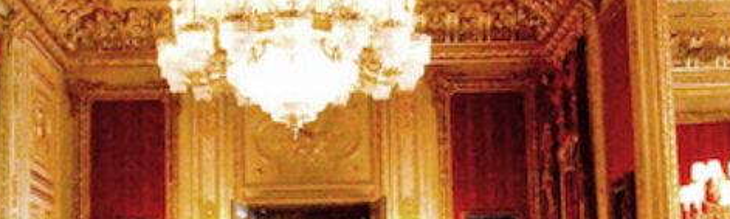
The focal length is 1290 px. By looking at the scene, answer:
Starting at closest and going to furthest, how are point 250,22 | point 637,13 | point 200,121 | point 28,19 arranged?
point 250,22
point 637,13
point 28,19
point 200,121

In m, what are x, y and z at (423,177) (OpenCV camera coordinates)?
(0.61, 0.71, 13.51)

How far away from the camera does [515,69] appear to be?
13745 millimetres

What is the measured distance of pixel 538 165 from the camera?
13.4m

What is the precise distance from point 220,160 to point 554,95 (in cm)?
349

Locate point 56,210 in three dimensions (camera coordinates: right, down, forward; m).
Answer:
(-3.10, 1.01, 12.80)

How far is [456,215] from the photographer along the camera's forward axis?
1349cm

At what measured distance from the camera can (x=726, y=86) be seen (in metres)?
10.8

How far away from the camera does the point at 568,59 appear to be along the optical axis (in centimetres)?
1247

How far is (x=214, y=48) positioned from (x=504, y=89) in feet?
21.2

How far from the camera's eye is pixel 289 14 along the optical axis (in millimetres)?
7063

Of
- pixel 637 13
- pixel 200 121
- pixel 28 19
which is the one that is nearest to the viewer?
pixel 637 13

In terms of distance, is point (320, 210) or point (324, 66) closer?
point (324, 66)

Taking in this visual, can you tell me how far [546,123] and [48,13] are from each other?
5.07 meters

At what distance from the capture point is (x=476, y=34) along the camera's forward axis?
1362cm

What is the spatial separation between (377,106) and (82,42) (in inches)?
125

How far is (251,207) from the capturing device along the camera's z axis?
44.5 ft

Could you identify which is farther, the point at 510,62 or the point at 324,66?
the point at 510,62

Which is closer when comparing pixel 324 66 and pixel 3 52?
pixel 324 66

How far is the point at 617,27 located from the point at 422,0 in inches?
119

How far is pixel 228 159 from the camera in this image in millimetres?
13508

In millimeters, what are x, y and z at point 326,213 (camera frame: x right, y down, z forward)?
(-424, 1132, 14032)

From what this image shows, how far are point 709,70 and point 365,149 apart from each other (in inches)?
158
